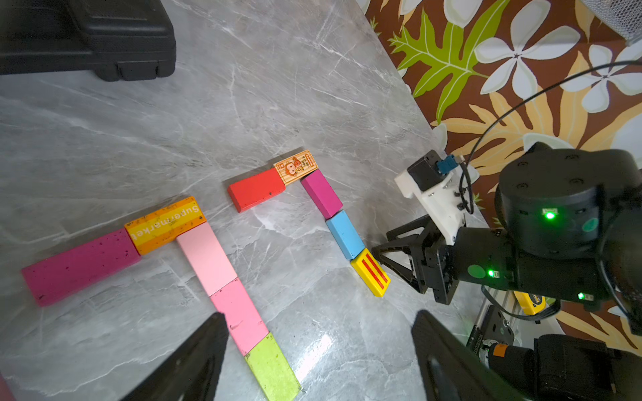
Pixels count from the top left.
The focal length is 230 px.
Input: The plain wood block @ (199, 244) is on the left or the right of the end effector?
Output: left
Input: For alignment with the pale pink block @ (232, 302), would you move the gripper left or right?
Output: left
Input: Would the plain wood block @ (199, 244) remain out ahead of the end effector after it moves 10 in forward? Yes or no?
Output: No
Input: Is the magenta block @ (315, 182) on the gripper's line, within 0.68 in? Yes or no?
Output: No
Input: Still short of the magenta block @ (315, 182) after the jaws advance 10 in straight ahead? Yes or no?
Output: No
Input: Does the red block @ (264, 185) lie on the left-hand or right-hand side of the gripper?
Output: left
Input: How far should I advance the hand so its fingertips are level with the pale pink block @ (232, 302)? (in inches)
Output: 3.4
